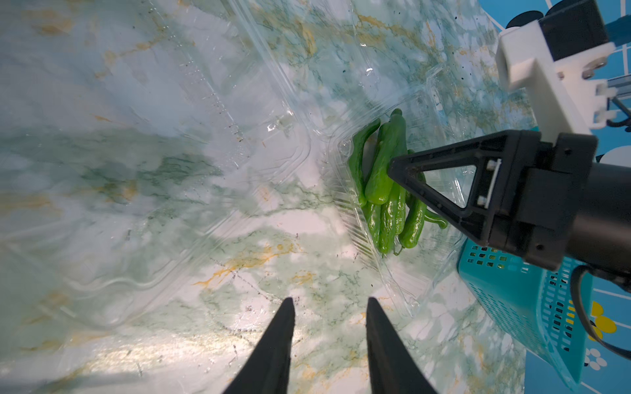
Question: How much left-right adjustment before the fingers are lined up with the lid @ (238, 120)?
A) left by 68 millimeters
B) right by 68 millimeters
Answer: A

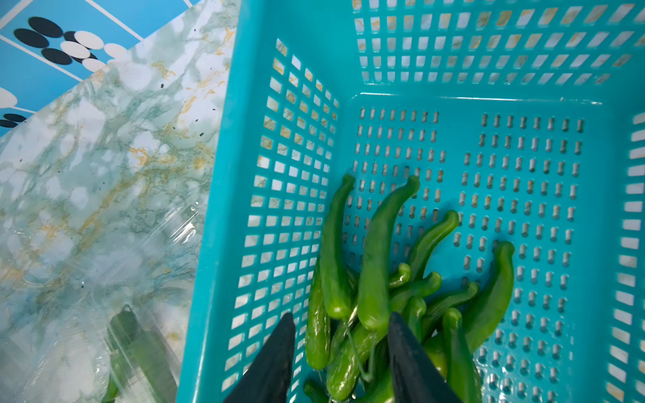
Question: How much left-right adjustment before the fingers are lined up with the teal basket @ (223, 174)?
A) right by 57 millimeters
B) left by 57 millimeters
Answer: B

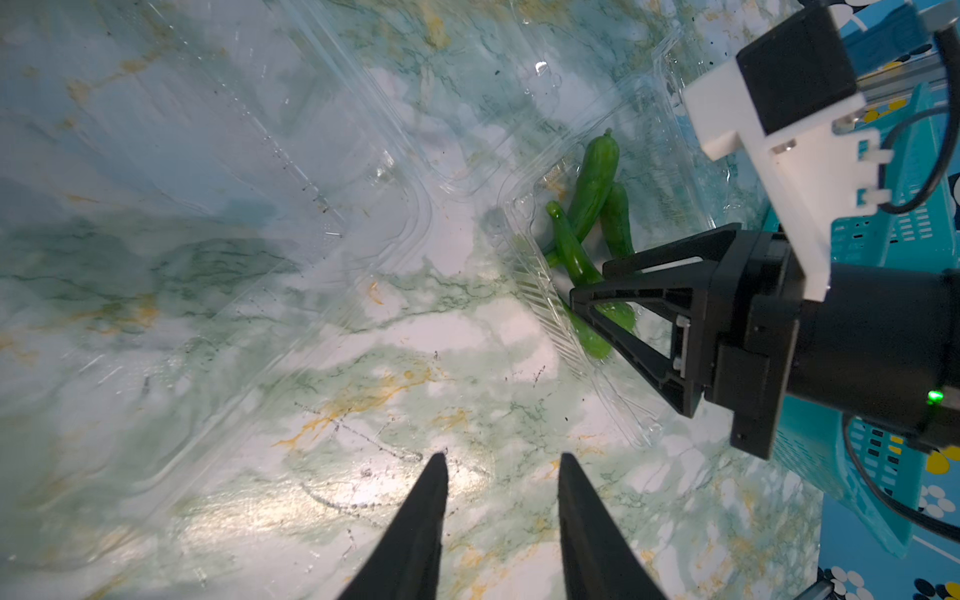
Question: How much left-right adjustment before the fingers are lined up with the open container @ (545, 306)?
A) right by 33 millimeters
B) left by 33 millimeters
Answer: A

